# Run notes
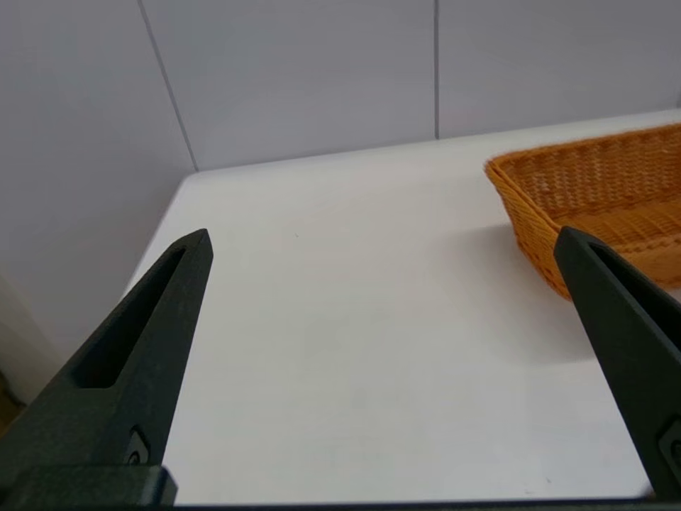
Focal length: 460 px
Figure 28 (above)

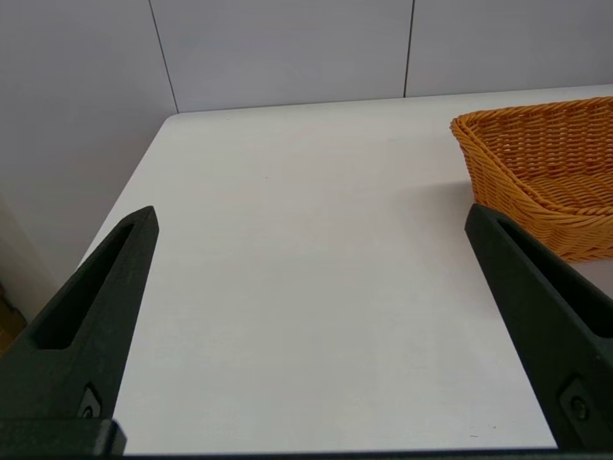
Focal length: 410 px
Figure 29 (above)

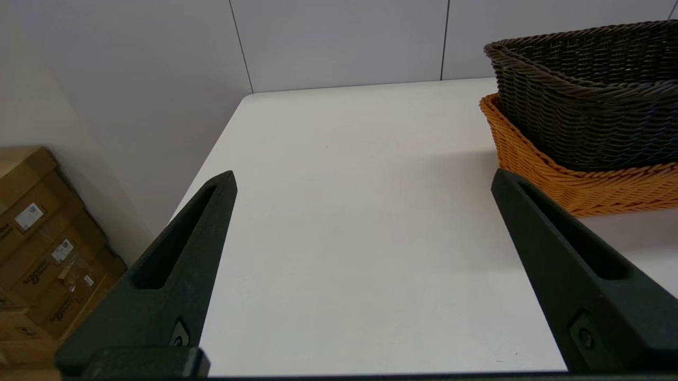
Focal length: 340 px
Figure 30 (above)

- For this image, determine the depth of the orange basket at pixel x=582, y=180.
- Approximately 12.3 inches
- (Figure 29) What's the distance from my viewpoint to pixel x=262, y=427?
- Approximately 11.3 inches
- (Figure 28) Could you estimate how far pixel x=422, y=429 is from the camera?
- Approximately 13.1 inches
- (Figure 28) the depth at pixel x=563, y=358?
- Approximately 14.4 inches
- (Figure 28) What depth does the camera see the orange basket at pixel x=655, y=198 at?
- Approximately 19.6 inches
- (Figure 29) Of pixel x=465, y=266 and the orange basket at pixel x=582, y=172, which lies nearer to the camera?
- Pixel x=465, y=266
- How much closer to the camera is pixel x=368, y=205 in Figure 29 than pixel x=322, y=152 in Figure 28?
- 9.9 inches
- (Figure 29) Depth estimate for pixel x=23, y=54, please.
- Approximately 25.1 inches
